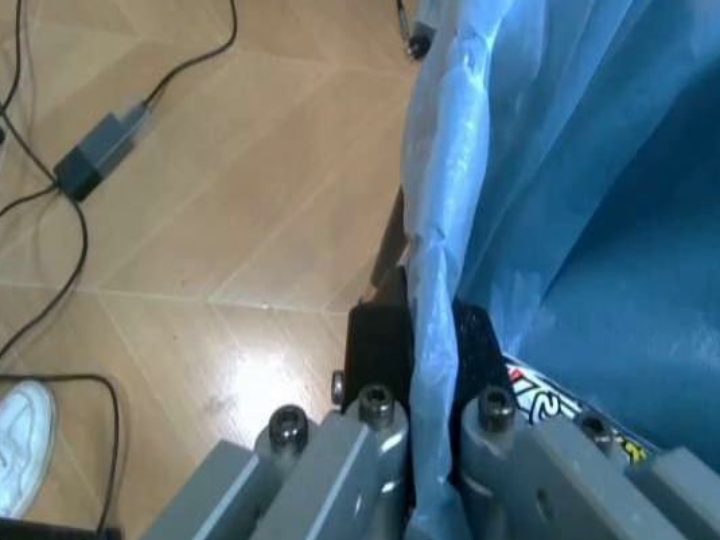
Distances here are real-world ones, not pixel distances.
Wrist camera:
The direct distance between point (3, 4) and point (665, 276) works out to 1129 mm.
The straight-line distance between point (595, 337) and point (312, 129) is 720 mm.
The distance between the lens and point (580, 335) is 215 mm.
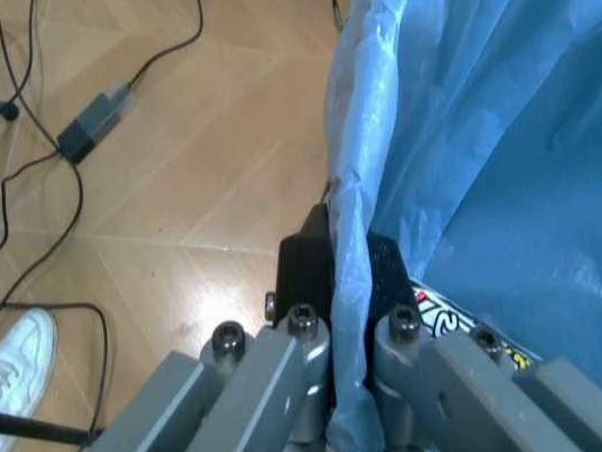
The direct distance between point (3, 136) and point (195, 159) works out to 418 mm.
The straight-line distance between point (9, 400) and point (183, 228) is 374 mm.
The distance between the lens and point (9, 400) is 640 mm.
